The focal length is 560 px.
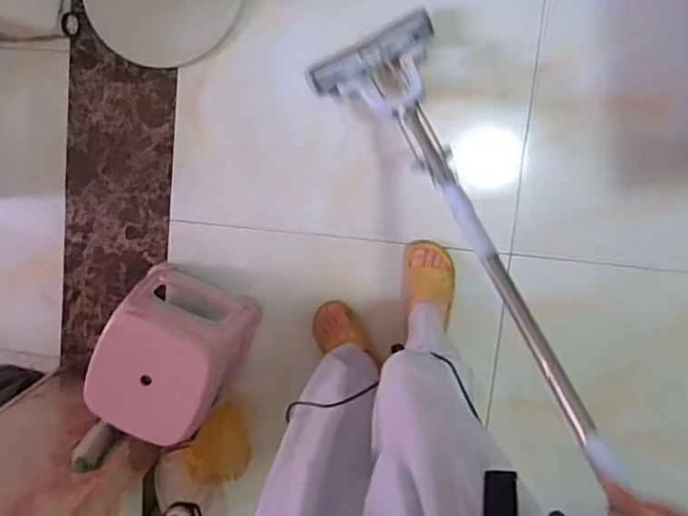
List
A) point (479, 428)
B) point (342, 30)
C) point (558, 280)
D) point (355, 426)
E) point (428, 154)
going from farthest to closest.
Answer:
point (558, 280), point (342, 30), point (428, 154), point (355, 426), point (479, 428)

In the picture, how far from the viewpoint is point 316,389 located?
3.640ft

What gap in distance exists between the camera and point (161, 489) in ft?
3.96

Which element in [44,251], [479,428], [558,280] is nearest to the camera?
[479,428]

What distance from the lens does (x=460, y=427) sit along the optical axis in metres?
0.72

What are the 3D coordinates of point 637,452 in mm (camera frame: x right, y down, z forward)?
(653, 435, 1416)

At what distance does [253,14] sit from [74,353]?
97.0 cm

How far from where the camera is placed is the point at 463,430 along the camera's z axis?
71.5 centimetres

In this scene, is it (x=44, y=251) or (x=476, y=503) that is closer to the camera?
(x=476, y=503)

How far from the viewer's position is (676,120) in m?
1.34

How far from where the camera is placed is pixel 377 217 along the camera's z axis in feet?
4.33

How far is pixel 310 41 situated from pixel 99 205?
65.6cm

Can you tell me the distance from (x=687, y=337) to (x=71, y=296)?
58.04 inches

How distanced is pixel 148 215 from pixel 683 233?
1232 millimetres

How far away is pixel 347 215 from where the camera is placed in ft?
4.40

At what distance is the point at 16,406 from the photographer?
126.9cm

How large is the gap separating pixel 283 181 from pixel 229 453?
0.66 meters

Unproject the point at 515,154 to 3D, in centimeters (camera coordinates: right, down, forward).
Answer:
(38.1, -24.0, 133.8)

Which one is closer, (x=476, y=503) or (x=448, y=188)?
(x=476, y=503)

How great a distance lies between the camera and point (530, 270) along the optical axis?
1.38 metres

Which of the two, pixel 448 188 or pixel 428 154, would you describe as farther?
pixel 428 154

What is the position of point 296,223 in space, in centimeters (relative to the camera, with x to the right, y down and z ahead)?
(-12.1, -8.7, 136.3)

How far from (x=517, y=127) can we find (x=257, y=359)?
814 millimetres
